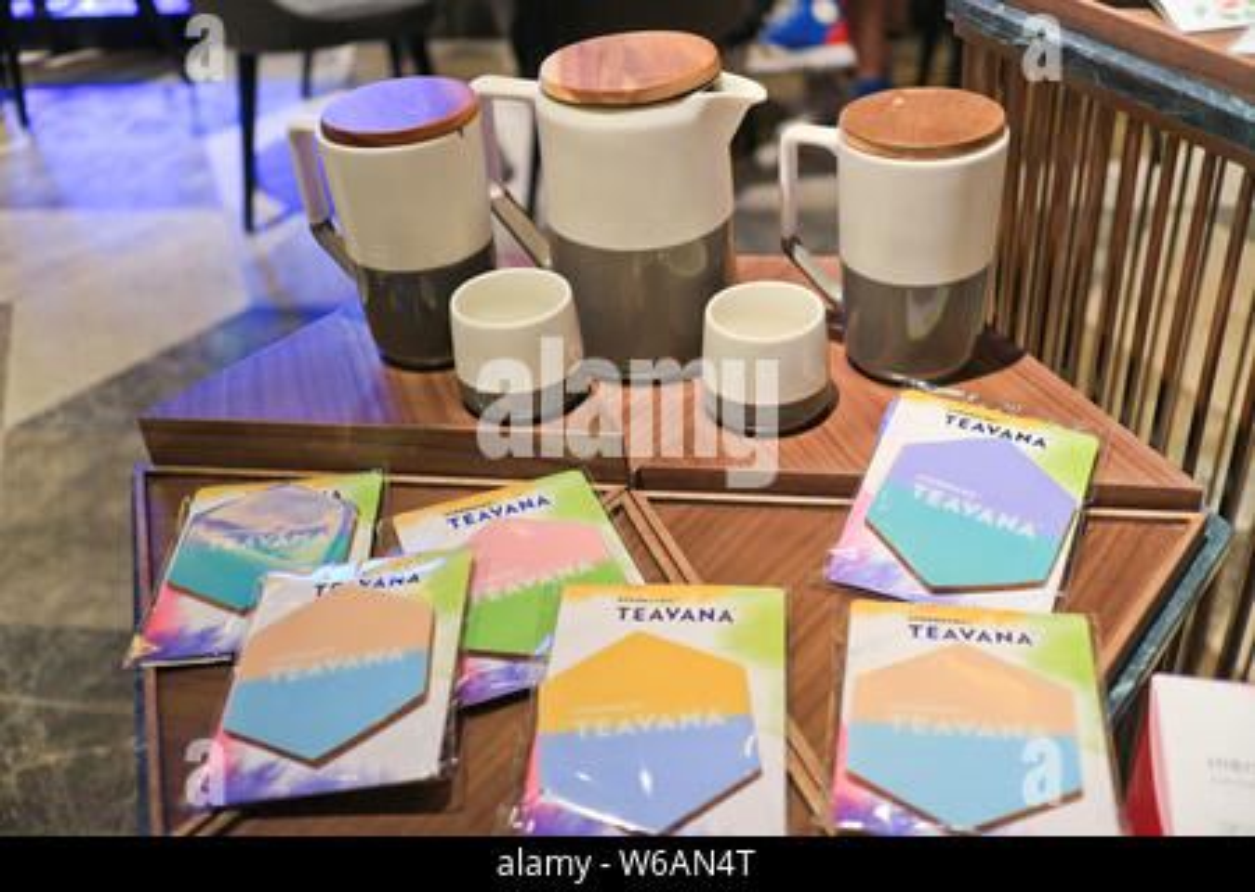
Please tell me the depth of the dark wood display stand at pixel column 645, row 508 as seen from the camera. 855 mm, roughly.
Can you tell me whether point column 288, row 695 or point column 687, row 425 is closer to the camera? Looks like point column 288, row 695.
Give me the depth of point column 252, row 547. Roughly 835 mm from the viewpoint.
